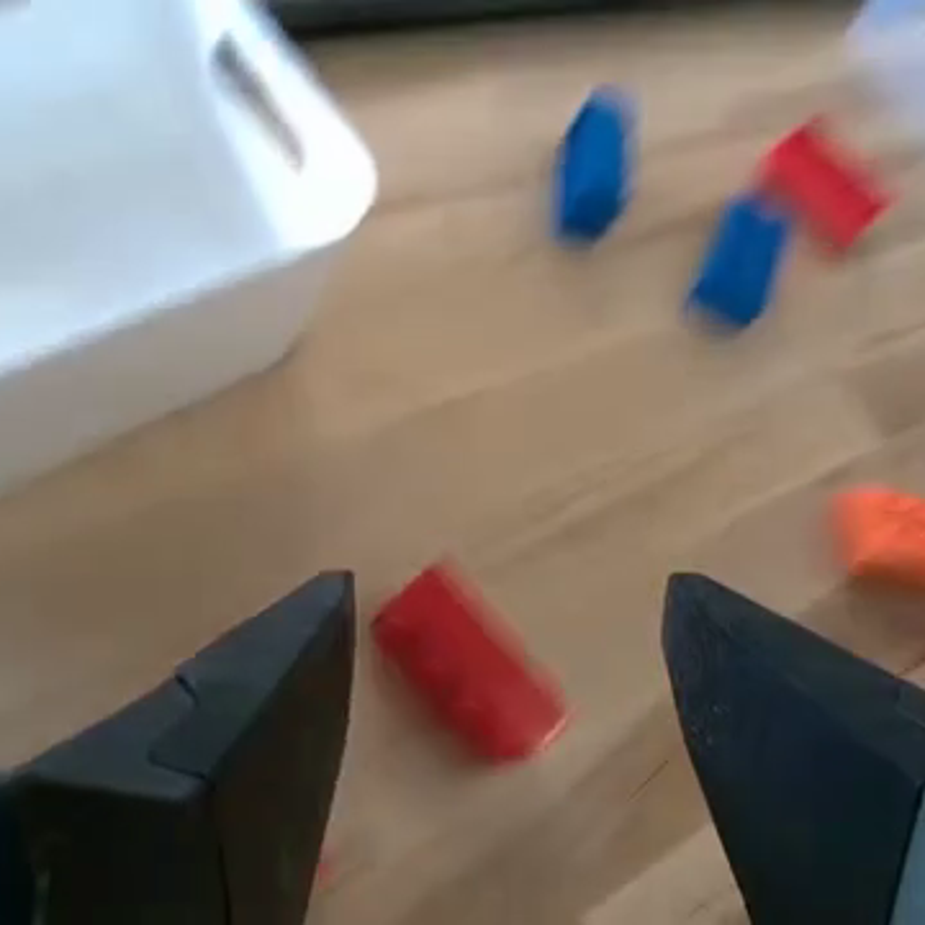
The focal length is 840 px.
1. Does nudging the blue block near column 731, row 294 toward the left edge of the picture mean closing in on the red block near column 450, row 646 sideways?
yes
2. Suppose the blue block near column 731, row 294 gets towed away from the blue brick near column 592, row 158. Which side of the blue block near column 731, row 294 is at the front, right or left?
right
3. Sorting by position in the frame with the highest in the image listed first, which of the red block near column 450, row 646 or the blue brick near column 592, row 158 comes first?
the blue brick
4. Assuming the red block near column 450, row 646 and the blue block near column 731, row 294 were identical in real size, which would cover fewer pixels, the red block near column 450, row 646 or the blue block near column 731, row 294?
the blue block
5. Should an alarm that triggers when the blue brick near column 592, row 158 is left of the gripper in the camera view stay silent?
yes
